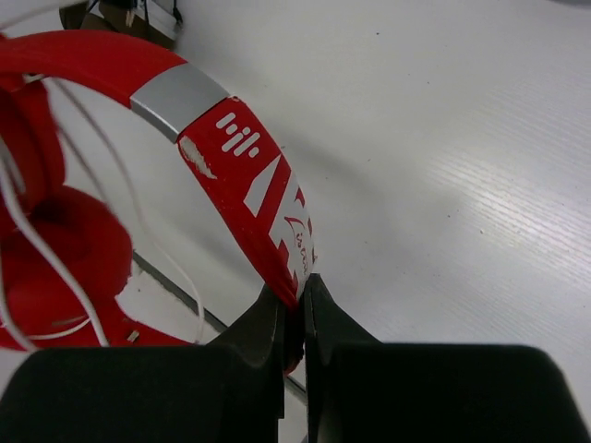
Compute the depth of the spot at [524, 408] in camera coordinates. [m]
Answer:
About 0.030 m.
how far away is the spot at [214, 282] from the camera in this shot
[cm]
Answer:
That's 43.3 cm.
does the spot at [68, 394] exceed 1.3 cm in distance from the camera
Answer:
yes
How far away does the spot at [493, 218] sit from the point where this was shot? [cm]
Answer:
31.6 cm or so.
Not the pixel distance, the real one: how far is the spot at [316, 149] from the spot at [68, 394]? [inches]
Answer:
Estimated: 14.0 in.
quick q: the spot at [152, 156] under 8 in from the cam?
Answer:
no
